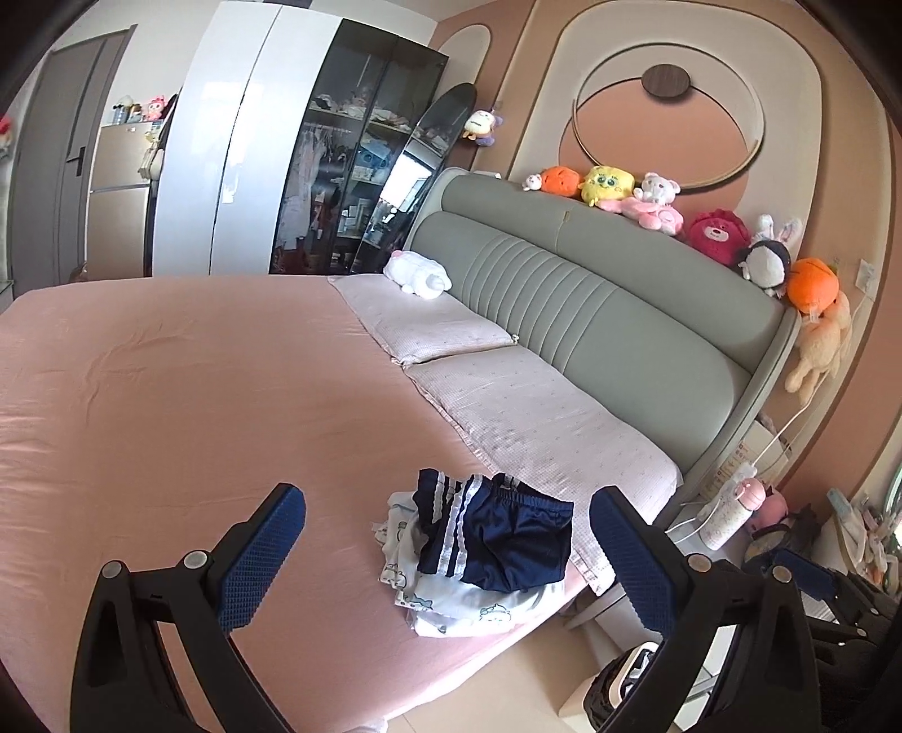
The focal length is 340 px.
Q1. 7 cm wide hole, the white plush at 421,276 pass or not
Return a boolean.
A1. false

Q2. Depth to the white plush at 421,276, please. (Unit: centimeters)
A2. ~124.2 cm

